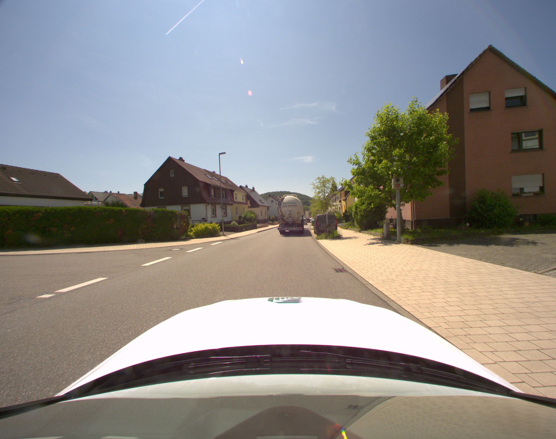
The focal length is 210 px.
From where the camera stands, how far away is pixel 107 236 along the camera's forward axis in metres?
13.4

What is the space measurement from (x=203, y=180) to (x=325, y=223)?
18.4m

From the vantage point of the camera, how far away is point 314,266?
6.74m

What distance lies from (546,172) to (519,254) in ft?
39.1

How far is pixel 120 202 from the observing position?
1337 inches

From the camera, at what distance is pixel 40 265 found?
779cm

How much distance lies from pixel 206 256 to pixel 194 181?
2018 centimetres

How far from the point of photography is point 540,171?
1286cm

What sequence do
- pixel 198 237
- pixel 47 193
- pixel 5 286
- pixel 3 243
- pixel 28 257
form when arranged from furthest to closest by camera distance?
pixel 47 193
pixel 198 237
pixel 3 243
pixel 28 257
pixel 5 286

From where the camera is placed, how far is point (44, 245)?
11876 millimetres

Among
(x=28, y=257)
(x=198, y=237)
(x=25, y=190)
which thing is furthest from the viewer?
(x=25, y=190)

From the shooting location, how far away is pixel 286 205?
1917 cm

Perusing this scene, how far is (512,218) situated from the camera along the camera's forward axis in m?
11.6

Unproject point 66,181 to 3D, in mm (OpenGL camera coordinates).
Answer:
(-30073, 5040, -29005)

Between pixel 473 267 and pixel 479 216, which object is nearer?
pixel 473 267

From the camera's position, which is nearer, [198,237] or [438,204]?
[438,204]

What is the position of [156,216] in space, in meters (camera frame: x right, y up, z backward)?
(-9.00, 0.10, -14.91)

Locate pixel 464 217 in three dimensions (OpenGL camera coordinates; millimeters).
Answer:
(11772, 73, -13442)

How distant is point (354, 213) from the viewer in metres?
18.4

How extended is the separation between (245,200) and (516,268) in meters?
39.1

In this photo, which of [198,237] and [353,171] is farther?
[198,237]

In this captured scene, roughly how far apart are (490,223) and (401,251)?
8210 mm

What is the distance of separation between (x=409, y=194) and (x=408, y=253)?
626cm
